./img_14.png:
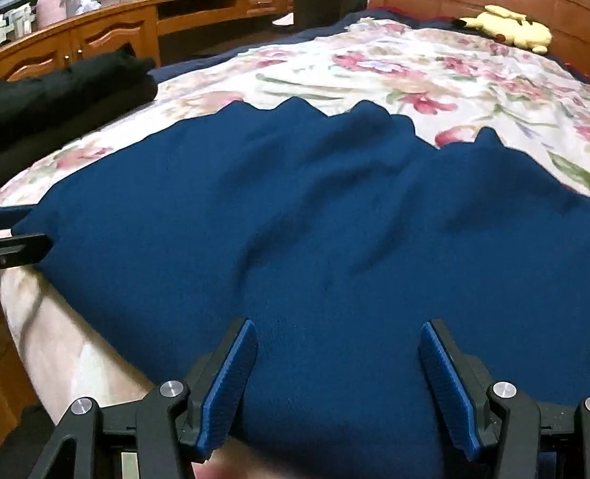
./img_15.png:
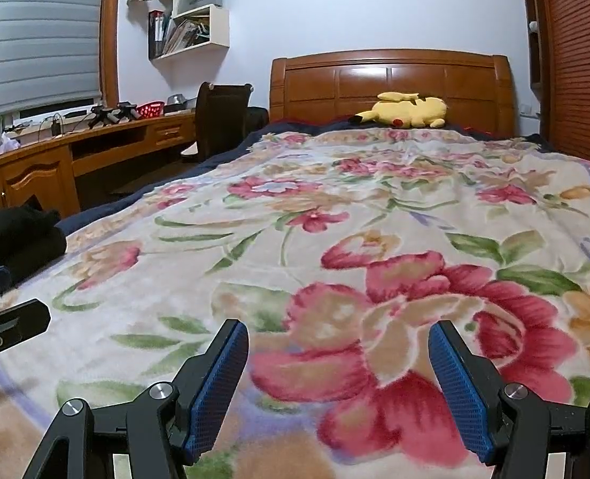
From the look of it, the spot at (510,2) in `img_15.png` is 128.4 centimeters from the camera.
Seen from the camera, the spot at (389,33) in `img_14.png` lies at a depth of 122.3 centimeters.
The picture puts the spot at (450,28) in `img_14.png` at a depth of 121.8 centimeters.
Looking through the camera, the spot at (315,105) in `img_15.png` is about 166.5 centimeters away.
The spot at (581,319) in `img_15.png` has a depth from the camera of 17.7 centimeters.
